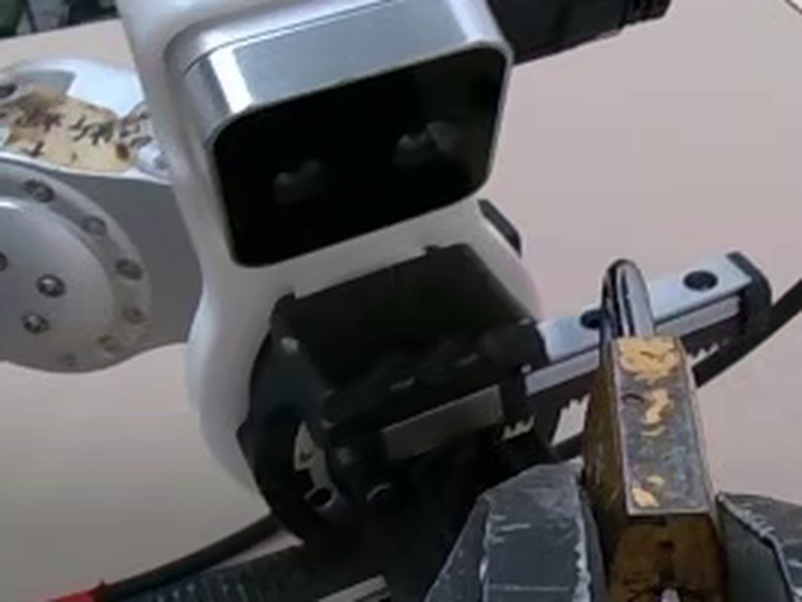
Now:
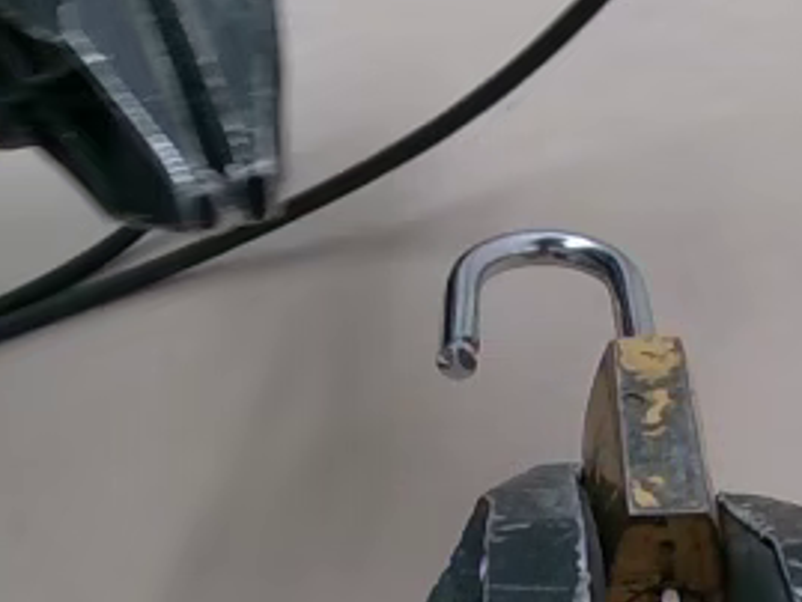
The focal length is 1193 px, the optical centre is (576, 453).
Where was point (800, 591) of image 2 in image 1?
on the gripper
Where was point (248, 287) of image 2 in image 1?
hidden
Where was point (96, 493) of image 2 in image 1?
out of view
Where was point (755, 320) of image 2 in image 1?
out of view
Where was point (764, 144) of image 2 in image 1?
out of view
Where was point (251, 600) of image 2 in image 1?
out of view
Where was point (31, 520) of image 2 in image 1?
out of view
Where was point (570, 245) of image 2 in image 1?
out of view
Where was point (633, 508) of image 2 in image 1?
on the gripper
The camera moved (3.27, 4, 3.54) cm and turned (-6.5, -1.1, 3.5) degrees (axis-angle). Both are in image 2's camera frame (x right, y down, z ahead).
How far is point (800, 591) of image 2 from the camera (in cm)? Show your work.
In image 1: it moves with the camera, so can't triangulate
Depth by eye ≈ 7.6 cm
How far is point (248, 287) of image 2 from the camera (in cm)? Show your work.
In image 1: hidden, so can't triangulate
Depth by eye ≈ 28.0 cm
